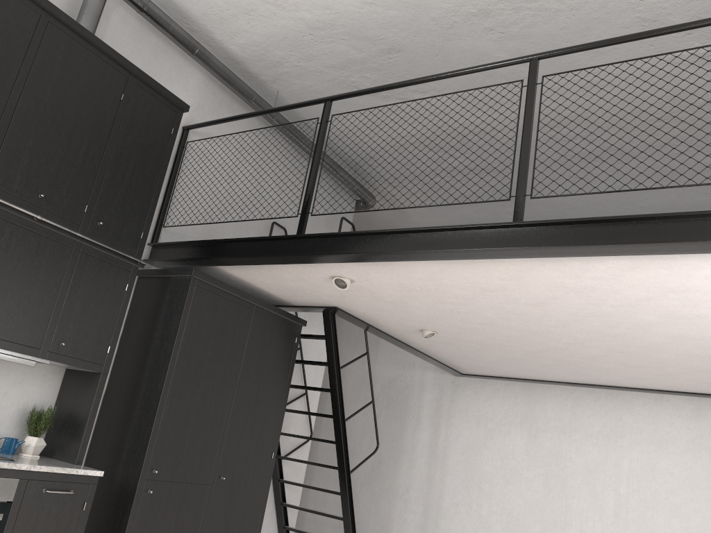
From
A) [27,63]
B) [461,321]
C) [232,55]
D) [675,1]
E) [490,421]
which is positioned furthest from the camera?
[490,421]

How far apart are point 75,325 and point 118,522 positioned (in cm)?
131

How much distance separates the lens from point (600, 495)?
632 cm

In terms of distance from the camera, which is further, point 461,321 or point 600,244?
point 461,321

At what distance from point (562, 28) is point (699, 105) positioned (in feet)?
4.80

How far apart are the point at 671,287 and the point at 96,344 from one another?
11.4ft

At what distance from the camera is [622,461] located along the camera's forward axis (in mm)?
6317

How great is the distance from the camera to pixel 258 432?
4973mm

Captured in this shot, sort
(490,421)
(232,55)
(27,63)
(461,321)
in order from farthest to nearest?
(490,421) → (232,55) → (461,321) → (27,63)

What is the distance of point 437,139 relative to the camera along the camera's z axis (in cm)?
617

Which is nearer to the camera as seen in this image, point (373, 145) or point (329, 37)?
point (329, 37)

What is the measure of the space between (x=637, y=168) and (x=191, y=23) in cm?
436

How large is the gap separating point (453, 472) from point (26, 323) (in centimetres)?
514

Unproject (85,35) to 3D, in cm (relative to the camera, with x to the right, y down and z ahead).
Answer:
(-172, -150, 392)

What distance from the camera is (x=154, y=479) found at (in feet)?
13.5

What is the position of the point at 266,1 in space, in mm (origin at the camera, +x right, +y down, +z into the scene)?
(-672, -2050, 4671)

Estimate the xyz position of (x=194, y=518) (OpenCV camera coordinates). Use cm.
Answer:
(-115, 176, 440)

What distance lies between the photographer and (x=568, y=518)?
6.40 metres

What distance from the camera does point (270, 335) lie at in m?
5.11

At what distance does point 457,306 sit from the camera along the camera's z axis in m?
4.50

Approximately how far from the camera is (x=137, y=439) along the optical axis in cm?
414

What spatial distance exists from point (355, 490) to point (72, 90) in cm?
579

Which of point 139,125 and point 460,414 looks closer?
point 139,125
